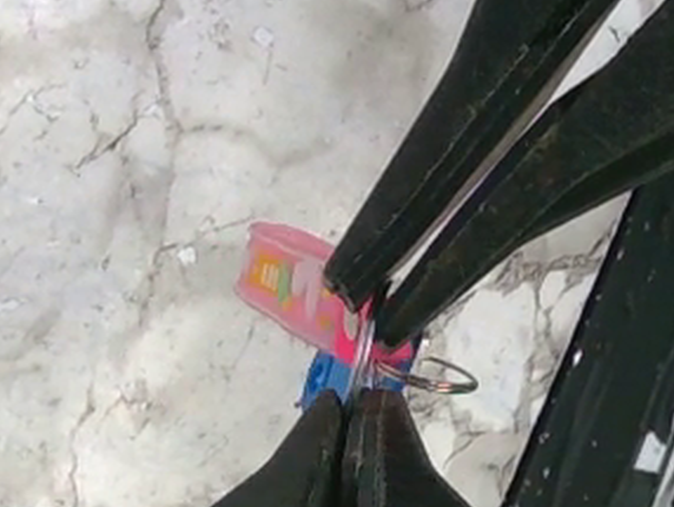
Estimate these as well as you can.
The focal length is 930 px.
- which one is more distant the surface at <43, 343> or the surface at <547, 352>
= surface at <547, 352>
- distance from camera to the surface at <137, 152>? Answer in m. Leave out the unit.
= 0.318
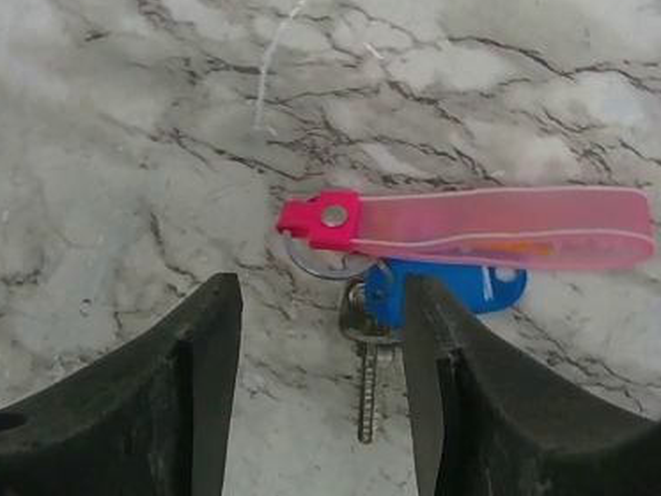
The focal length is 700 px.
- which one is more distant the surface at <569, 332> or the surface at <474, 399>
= surface at <569, 332>
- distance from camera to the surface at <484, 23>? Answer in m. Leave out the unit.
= 0.199
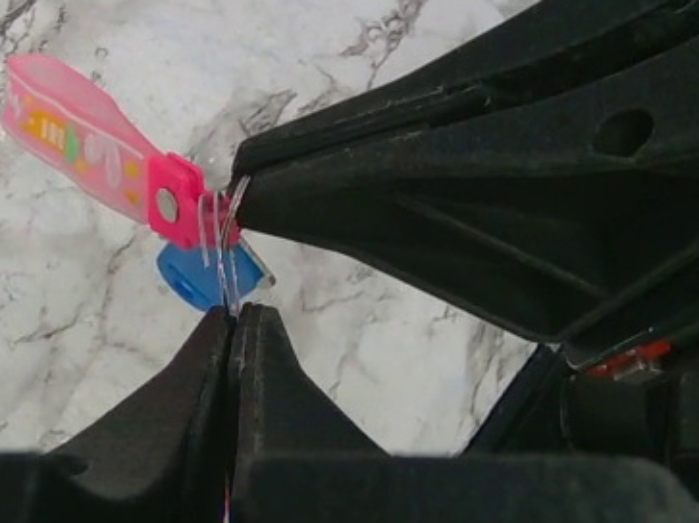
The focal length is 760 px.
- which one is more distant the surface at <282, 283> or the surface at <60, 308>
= surface at <282, 283>
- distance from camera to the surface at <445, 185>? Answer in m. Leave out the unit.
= 0.149
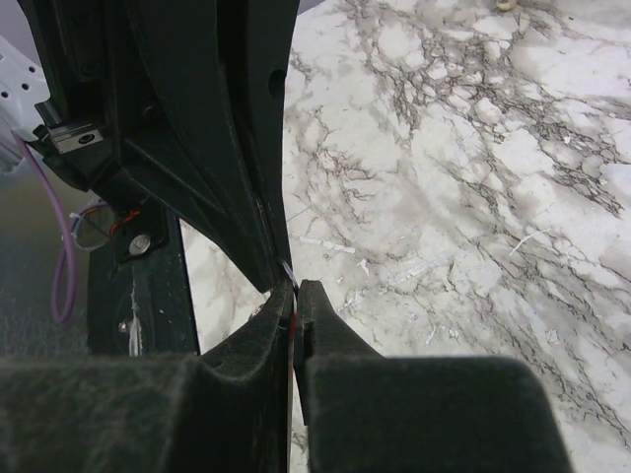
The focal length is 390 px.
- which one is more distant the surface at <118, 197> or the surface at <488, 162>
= surface at <118, 197>
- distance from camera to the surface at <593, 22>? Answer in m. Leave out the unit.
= 0.424
